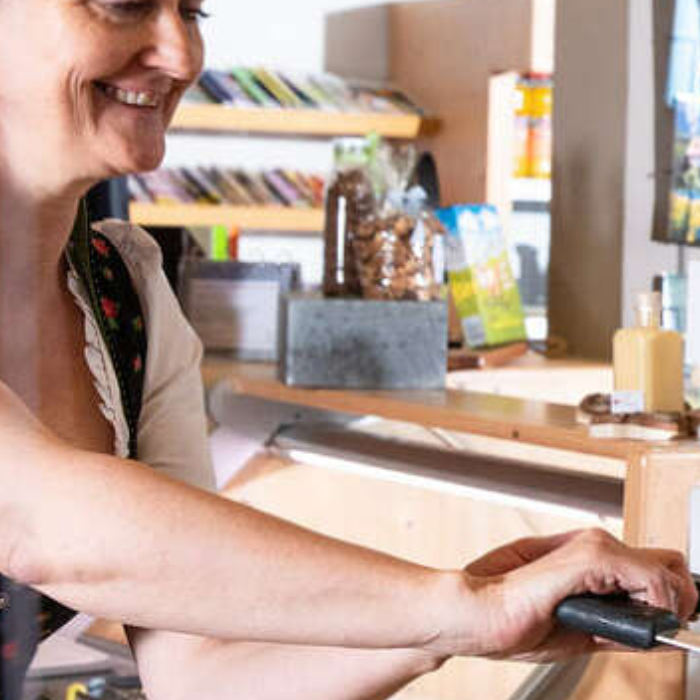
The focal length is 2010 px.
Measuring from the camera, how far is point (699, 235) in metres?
3.43

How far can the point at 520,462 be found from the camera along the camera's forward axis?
2090 millimetres

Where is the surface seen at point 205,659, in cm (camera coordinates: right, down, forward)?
(-9, 18, 119)

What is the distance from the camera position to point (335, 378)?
91.1 inches

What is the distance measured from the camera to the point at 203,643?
47.0 inches

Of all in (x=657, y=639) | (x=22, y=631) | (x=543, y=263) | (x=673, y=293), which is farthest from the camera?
(x=543, y=263)

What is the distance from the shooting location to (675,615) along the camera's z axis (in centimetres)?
85

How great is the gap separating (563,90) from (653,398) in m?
1.64

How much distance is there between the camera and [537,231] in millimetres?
5843

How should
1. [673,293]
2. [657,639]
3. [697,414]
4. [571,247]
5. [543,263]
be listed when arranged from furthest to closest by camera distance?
1. [543,263]
2. [571,247]
3. [673,293]
4. [697,414]
5. [657,639]

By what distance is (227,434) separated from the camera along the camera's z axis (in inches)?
96.6

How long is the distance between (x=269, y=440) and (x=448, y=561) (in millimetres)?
267

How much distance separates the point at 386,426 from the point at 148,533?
4.81ft

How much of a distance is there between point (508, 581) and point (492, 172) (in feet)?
15.6

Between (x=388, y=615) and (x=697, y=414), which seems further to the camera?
(x=697, y=414)

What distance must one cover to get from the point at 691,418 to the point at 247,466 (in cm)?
74

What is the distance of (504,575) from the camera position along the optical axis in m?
0.88

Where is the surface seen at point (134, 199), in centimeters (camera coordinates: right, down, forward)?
(-57, -39, 528)

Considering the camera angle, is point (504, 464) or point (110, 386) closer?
point (110, 386)

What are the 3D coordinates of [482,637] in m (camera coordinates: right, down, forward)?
(0.06, 0.12, 0.86)

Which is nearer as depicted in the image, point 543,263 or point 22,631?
point 22,631

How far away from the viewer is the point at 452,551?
2.34 metres

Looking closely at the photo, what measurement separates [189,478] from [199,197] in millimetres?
4451
